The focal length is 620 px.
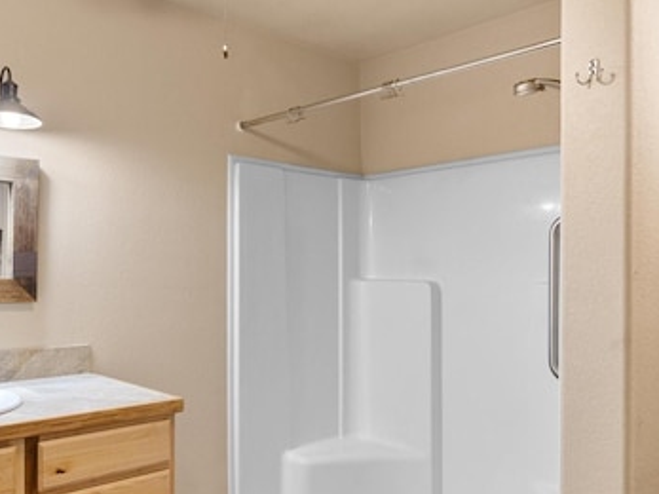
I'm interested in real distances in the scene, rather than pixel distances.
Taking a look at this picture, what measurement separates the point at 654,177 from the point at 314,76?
192cm

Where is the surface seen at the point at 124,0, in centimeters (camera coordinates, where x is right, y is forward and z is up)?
(-80, 240, 95)

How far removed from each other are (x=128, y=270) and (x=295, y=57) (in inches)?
54.1

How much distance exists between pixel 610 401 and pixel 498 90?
1.72 meters

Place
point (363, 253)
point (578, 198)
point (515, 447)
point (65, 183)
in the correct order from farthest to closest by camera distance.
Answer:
point (363, 253)
point (515, 447)
point (65, 183)
point (578, 198)

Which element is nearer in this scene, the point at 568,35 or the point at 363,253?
the point at 568,35

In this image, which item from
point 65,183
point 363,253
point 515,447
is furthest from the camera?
point 363,253

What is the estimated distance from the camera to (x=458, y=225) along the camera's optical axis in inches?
117

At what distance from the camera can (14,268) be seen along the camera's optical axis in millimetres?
2033

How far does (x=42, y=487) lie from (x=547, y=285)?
2032 millimetres

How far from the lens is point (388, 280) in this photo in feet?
10.5

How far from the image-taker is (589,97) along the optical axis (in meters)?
1.54

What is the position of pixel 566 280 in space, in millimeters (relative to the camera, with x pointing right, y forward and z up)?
(563, 1561, -83)

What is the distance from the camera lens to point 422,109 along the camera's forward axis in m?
3.12

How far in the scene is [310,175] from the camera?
3.11m

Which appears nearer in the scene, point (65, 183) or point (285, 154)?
point (65, 183)

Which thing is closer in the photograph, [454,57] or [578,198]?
[578,198]

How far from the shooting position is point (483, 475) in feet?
9.24

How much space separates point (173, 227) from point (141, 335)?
46cm

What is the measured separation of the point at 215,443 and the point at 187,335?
0.51 metres

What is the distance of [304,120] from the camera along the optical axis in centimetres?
309

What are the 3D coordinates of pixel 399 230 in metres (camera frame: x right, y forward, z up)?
(0.34, 3.20, 0.08)

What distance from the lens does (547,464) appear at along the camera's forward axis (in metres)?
2.62
